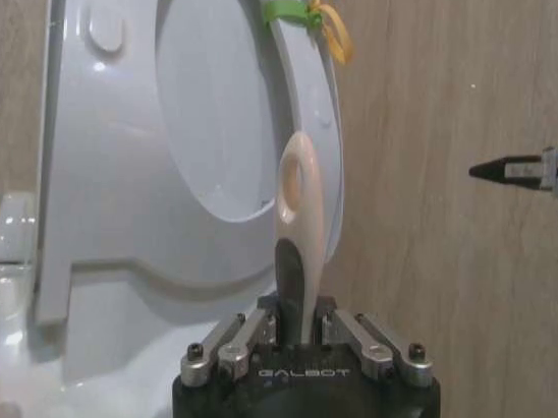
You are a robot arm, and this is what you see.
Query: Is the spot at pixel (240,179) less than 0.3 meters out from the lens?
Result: No.
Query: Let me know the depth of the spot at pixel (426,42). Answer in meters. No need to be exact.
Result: About 0.73 meters.
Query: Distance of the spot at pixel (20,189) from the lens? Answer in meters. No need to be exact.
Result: Looks like 0.54 meters.
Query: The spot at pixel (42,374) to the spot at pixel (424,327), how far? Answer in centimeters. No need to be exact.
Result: My estimate is 66 centimeters.
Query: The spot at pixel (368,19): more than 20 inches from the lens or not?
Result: Yes.
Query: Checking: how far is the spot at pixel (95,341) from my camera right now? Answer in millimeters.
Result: Its depth is about 325 millimeters.
